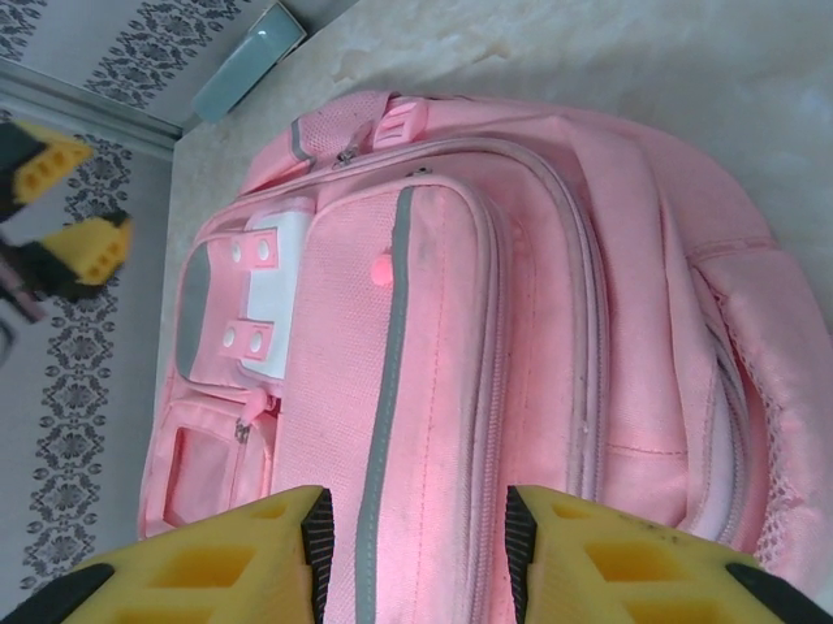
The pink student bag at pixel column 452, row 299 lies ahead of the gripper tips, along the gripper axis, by 12 cm.
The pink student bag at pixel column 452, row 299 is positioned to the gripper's right.
